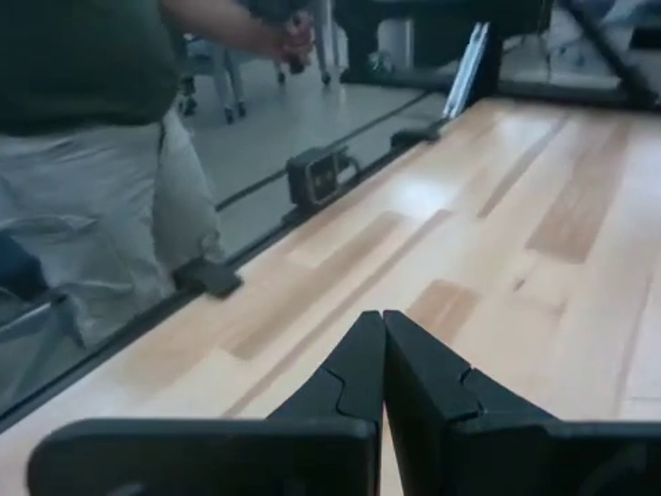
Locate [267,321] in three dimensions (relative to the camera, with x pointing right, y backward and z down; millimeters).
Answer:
(-44, -314, 52)

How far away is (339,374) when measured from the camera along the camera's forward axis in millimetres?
72

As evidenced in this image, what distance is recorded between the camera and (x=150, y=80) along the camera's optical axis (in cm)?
73.4

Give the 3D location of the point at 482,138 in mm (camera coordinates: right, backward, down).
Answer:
(198, -575, -142)

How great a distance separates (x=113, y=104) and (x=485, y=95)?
59.1 centimetres

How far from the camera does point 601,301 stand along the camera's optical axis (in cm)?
30.2

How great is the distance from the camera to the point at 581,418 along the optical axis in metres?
0.229

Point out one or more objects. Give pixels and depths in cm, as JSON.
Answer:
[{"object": "person", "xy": [48, 95], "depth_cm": 64.4}]

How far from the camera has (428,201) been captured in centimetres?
44.2

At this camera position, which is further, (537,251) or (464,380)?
(537,251)

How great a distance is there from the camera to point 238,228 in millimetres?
2207

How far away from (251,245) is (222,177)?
2480 mm

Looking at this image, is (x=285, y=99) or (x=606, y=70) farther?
(x=285, y=99)

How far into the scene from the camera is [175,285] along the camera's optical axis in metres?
0.355

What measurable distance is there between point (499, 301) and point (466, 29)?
61.5 centimetres

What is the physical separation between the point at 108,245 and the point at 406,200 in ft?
1.969

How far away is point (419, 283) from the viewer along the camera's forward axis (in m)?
0.336

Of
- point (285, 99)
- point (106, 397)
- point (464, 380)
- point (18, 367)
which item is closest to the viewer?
point (464, 380)
